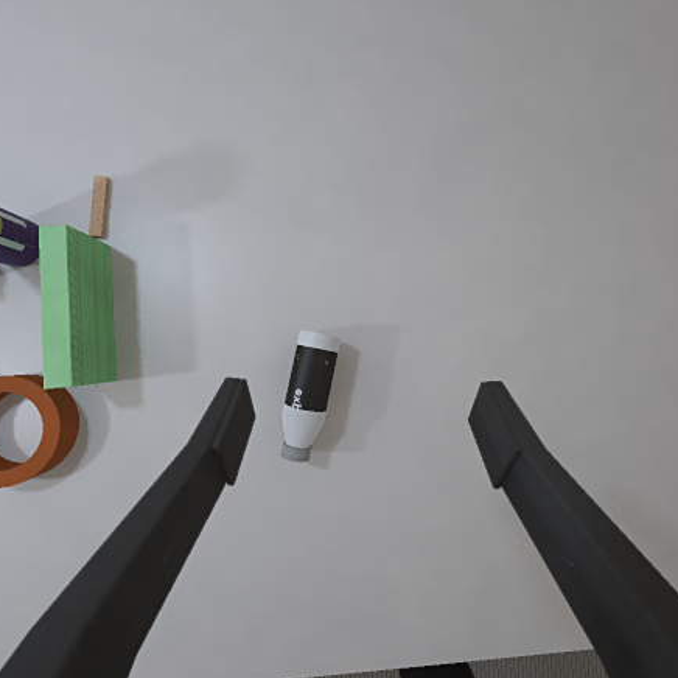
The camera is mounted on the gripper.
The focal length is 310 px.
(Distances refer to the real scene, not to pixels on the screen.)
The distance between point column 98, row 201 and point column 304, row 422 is 331 millimetres.
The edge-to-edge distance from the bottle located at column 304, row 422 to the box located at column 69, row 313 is 184 millimetres.
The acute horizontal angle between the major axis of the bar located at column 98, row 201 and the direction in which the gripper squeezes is 89 degrees.
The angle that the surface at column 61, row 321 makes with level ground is 1 degree.
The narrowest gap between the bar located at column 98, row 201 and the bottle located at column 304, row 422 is 243 millimetres.
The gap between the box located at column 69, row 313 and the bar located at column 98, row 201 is 10 millimetres.
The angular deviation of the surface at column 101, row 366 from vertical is 0 degrees.
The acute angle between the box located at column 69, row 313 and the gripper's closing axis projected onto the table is 84 degrees.
